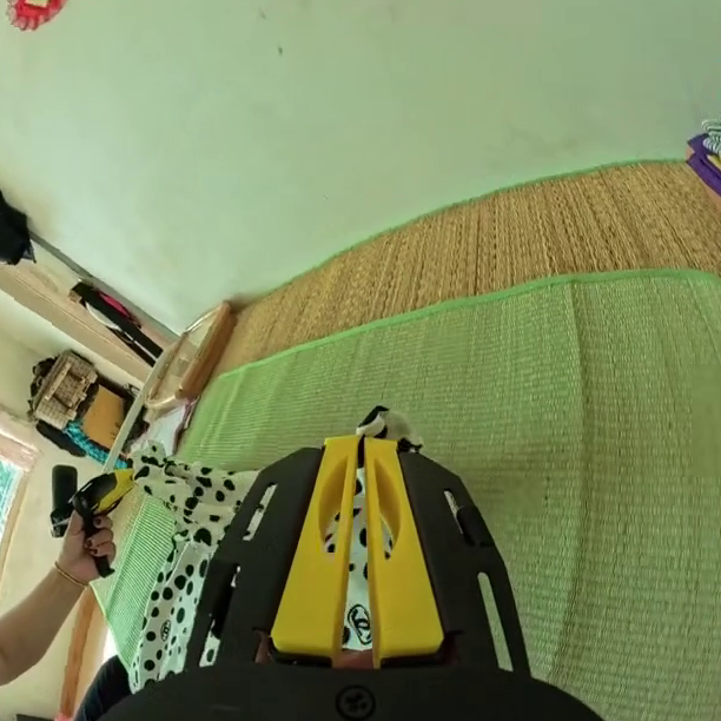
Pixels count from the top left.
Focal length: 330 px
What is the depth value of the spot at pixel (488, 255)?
46.4 cm

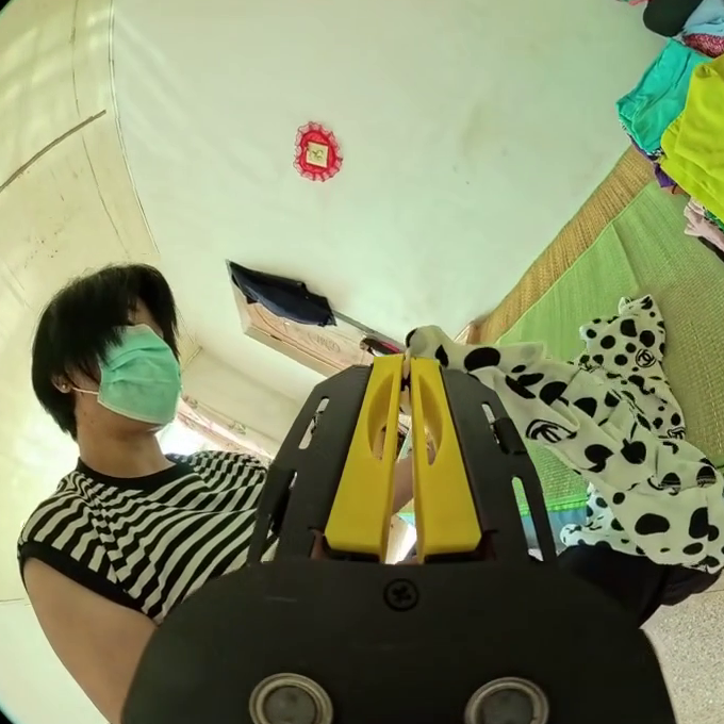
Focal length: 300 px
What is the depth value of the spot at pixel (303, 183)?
130.5 cm

